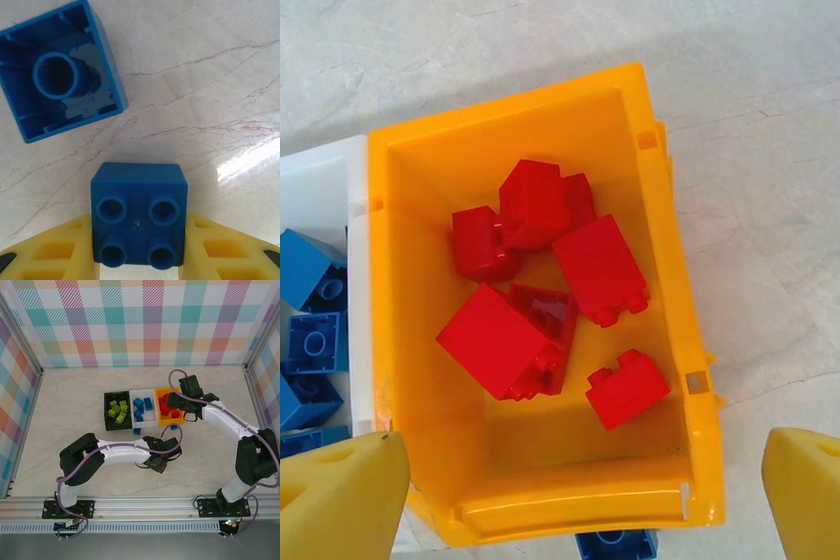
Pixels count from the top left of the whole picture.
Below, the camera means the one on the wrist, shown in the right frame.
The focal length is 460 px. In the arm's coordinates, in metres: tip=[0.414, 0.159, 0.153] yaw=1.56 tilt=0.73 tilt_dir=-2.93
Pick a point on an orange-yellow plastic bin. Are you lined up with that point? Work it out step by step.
Orange-yellow plastic bin: pixel (559, 128)
Where the gripper would land if lowered straight down: (639, 421)
Offset right in the picture: about -0.022 m
Offset up in the picture: about 0.121 m
Picture right, in the arm's axes = (cos(yaw), sin(yaw)) = (cos(1.56), sin(1.56)) = (0.011, 1.000)
Picture up, in the arm's axes = (-sin(yaw), cos(yaw)) = (-1.000, 0.011)
Move = offset right * picture right + offset up * picture up = -0.022 * (0.011, 1.000) + 0.121 * (-1.000, 0.011) = (-0.121, -0.021) m
Target = tip + move = (0.414, 0.159) + (-0.121, -0.021) = (0.293, 0.138) m
Distance to move = sqrt((-0.121)^2 + (-0.021)^2) = 0.123 m
Lined up (within 0.02 m)? 0.123 >= 0.02, so no
